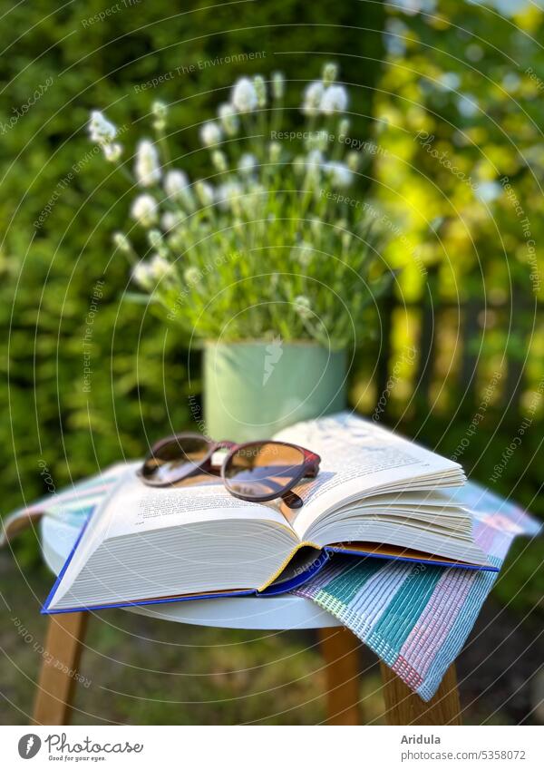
Give an estimate of the overall length of the sunglasses lens located at x=263, y=470. Round it.
2 in

Estimate the actual length of the green plant pot located at x=268, y=387. Round it.
5 in

Tell me how wide the potted plant located at x=258, y=251 is. Round it.
8 in

Give the depth of the sunglasses lens located at x=263, y=470 relative to the camera. Round it.
28 in

How much does the potted plant located at x=258, y=251 measure along its longest side? Round it.
12 in

Sanity check: how long is the open book located at x=271, y=536 really? Round it.
11 in

